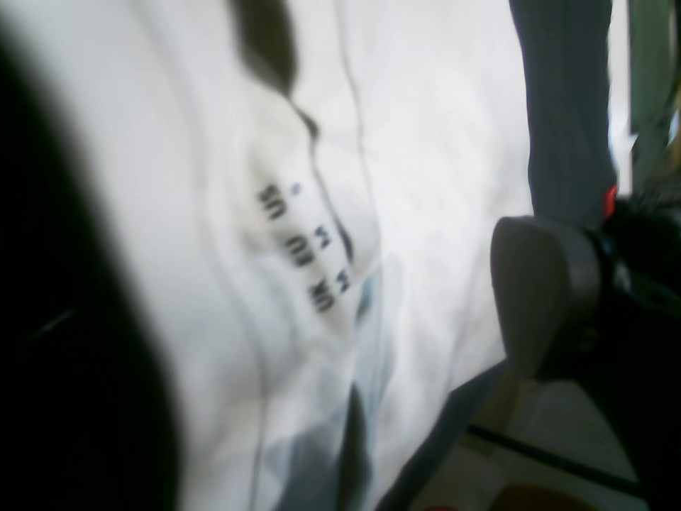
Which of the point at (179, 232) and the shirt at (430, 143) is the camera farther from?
the shirt at (430, 143)
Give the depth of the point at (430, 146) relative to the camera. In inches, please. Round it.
5 inches or so.
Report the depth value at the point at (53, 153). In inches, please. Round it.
Somewhere near 3 inches.
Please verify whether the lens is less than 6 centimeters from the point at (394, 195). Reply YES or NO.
NO
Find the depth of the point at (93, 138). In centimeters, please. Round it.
Close to 7 centimeters.
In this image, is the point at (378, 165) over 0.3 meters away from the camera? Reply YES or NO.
NO
